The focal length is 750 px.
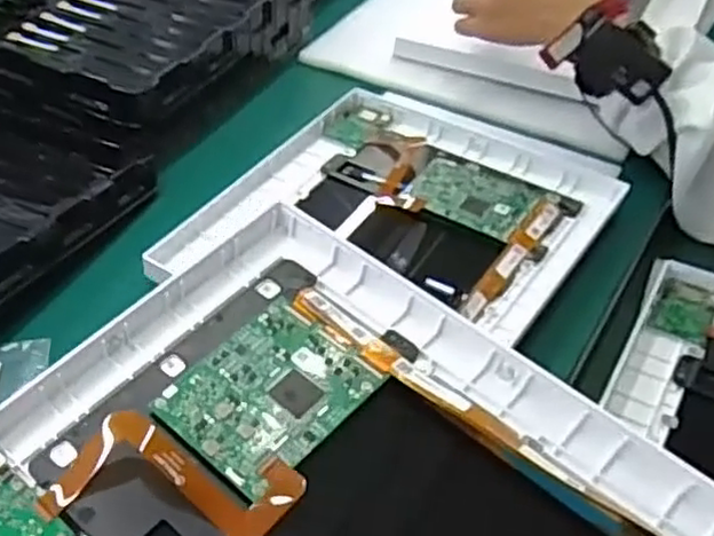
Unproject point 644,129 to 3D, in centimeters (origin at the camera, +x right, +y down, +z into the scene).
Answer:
(22.1, -10.4, 71.9)

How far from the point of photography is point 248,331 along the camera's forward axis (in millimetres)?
372

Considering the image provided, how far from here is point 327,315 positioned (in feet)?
1.266

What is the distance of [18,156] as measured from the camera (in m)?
0.654

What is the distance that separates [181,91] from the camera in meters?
0.671

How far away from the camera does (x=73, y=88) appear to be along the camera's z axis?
644 millimetres

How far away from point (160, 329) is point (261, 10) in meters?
0.470

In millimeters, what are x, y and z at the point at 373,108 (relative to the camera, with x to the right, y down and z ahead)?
(4, -142, 753)

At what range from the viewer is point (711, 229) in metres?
0.715

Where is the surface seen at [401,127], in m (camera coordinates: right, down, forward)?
(0.028, -0.120, 0.734)

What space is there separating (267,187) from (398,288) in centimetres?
28.4

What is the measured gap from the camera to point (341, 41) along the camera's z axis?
2.828 feet

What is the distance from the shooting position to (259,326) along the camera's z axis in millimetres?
375

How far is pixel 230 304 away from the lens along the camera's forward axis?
39.0 cm

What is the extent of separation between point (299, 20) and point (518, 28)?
0.216m
